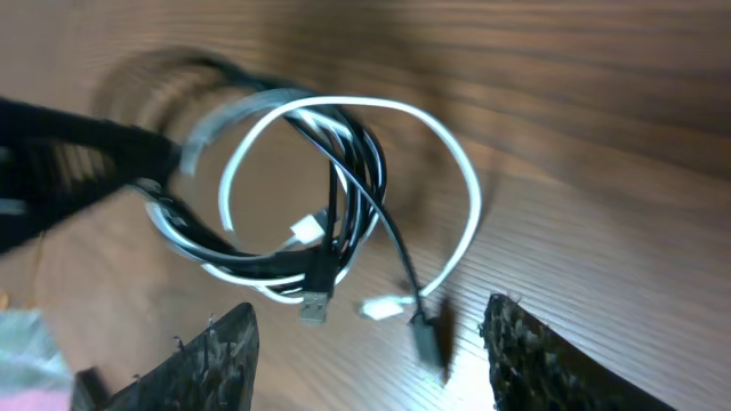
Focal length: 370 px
- Depth estimate for the spot at (711, 51), please. Reply in plain English.
- Its depth is about 5.6 inches.
- Need depth of the spot at (709, 122) from the camera. Reply in plain English.
- 5.5 inches from the camera.
- Give me the range from the camera to the spot at (403, 77). Reply in plain English.
- The depth is 8.9 inches.
